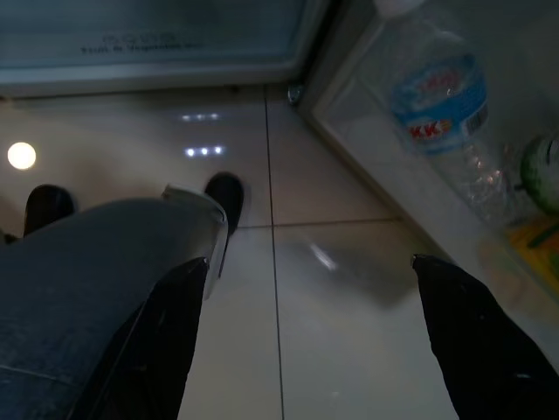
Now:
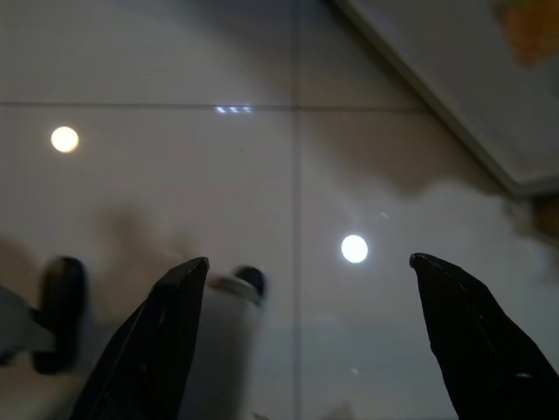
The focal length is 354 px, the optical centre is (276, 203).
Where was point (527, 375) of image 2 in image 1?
on the gripper
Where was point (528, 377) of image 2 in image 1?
on the gripper
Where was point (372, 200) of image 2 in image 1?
[349, 316]
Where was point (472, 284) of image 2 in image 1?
on the gripper
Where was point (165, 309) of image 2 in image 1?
on the gripper
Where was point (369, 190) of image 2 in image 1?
[345, 305]
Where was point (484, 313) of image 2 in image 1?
on the gripper
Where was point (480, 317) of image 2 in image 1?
on the gripper
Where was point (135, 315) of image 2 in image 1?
on the gripper
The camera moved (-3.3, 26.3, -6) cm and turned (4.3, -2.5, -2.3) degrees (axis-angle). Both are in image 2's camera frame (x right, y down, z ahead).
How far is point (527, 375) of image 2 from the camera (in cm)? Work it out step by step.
Match in image 1: it moves with the camera, so can't triangulate
Estimated depth: about 6.5 cm
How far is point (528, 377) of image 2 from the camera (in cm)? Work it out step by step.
Match in image 1: it moves with the camera, so can't triangulate
Estimated depth: about 6.5 cm
